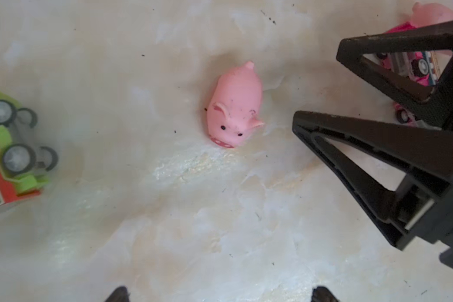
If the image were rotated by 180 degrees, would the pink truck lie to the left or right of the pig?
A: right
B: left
B: left
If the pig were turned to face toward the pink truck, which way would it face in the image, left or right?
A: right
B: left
A: right
